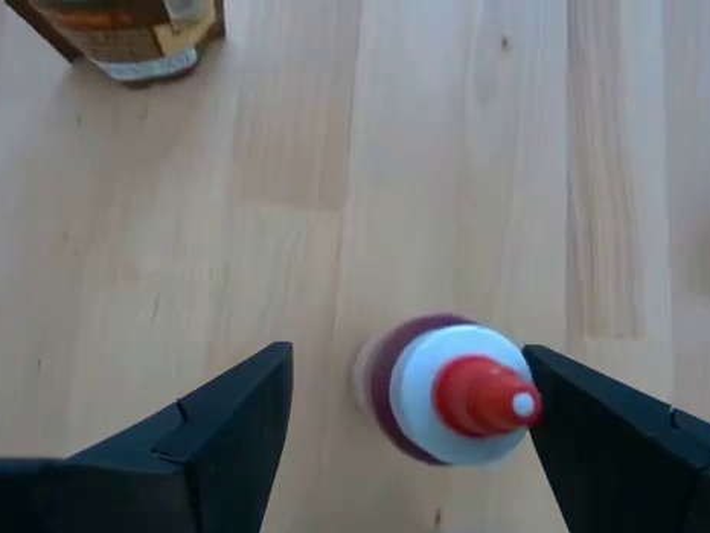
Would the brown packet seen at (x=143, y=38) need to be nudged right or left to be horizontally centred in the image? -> right
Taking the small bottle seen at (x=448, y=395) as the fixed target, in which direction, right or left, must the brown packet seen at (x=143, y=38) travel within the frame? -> right
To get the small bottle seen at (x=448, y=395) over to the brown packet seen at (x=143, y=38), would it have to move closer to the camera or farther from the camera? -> farther
